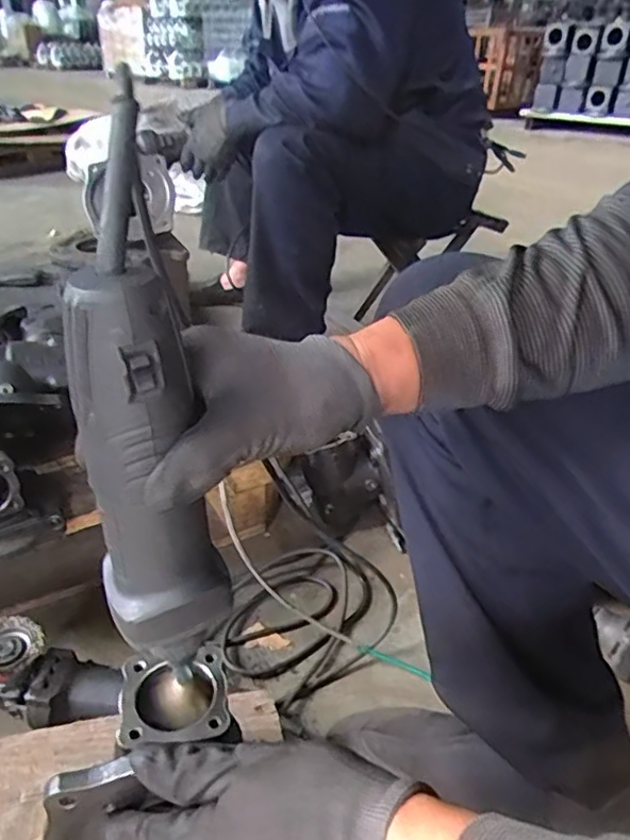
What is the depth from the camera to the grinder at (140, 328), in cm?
30.8
